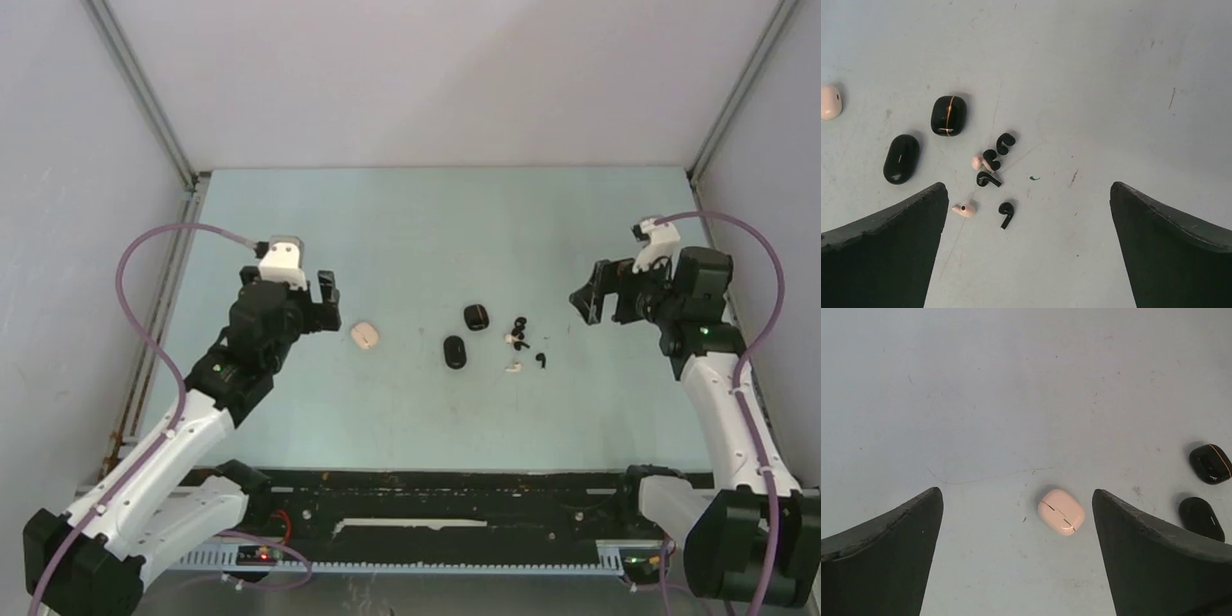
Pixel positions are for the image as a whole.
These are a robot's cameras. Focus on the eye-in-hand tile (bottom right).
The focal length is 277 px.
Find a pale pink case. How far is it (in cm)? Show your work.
Position in the image: (1062, 512)
Endpoints: (1044, 496), (1078, 528)
Apparent size = √((1078 − 1044)² + (528 − 496)²) = 47 px
Physical size ≈ 5.4 cm
Distance from the camera = focal length × physical size ÷ apparent size = 277 × 5.4 ÷ 47 = 31.8 cm
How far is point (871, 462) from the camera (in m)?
0.36
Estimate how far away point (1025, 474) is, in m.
0.36
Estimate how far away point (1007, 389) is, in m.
0.41
